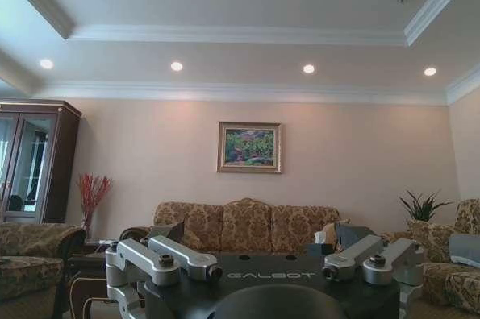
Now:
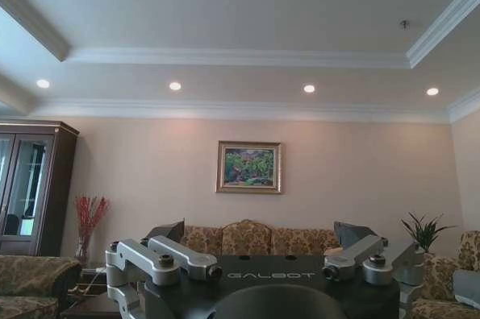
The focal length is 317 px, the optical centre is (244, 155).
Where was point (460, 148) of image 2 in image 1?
[457, 128]
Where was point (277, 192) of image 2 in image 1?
[278, 171]
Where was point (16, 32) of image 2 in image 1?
[21, 7]
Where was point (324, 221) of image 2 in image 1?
[323, 199]
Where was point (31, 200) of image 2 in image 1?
[35, 177]
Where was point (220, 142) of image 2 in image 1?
[221, 123]
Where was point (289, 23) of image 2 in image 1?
out of view
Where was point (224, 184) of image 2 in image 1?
[225, 163]
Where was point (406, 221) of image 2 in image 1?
[405, 199]
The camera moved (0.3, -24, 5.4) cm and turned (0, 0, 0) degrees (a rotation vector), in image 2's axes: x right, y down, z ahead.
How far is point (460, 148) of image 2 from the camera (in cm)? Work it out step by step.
In image 1: (457, 128)
Lens distortion: small
Without the rotation = (457, 128) rotated by (0, 0, 0) degrees = (457, 128)
Parallax in y = 128 − 148 = -20 px
Pixels from centre = 128 − 155 = -27 px
Depth = (focal length × move down − pixels from centre × move ahead) ÷ parallax = (317 × (-24) − (-27) × 5.4) ÷ (-20) = (-7608 − (-145.8)) ÷ (-20) = -7462.2 ÷ (-20) = 373.1 cm
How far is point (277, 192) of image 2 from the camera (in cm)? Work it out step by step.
In image 1: (278, 171)
Lens distortion: small
Without the rotation = (278, 171) rotated by (0, 0, 0) degrees = (278, 171)
Parallax in y = 171 − 192 = -21 px
Pixels from centre = 171 − 155 = 16 px
Depth = (focal length × move down − pixels from centre × move ahead) ÷ parallax = (317 × (-24) − 16 × 5.4) ÷ (-21) = (-7608 − 86.4) ÷ (-21) = -7694.4 ÷ (-21) = 366.4 cm
